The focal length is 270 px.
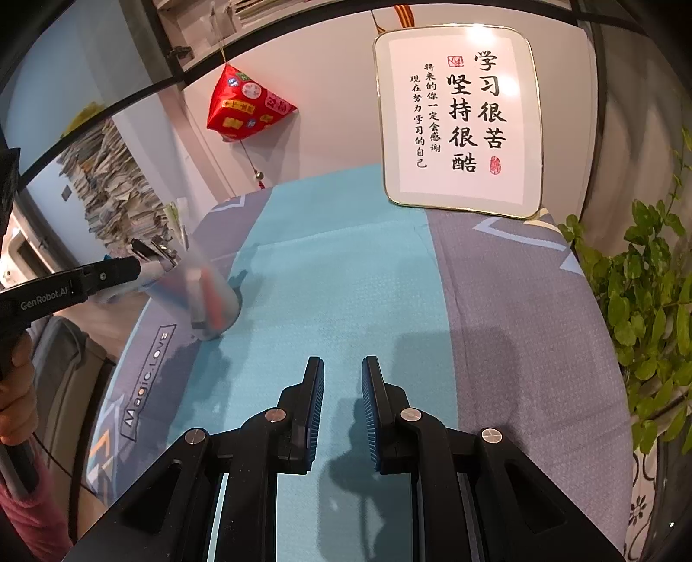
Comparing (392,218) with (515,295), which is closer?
(515,295)

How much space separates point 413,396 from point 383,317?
0.07 meters

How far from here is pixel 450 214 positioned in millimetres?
278

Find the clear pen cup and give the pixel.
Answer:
(203, 290)

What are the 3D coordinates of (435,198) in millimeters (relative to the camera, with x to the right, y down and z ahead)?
(106, -113, 284)

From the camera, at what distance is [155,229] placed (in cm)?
93.7

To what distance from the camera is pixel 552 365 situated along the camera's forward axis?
148mm

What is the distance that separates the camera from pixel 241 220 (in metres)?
0.41

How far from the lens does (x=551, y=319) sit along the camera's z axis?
168mm

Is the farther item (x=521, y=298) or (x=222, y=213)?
(x=222, y=213)

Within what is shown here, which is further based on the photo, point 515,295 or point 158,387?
point 158,387

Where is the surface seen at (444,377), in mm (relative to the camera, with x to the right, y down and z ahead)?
(71, 58, 173)

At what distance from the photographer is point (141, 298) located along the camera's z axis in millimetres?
1392

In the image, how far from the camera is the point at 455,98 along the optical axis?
0.704 feet

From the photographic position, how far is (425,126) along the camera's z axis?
248mm

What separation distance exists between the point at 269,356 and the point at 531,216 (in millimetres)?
309

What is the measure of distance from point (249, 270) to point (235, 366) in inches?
5.16

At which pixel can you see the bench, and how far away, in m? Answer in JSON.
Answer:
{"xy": [346, 281], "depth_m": 0.257}

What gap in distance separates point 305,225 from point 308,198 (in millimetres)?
73
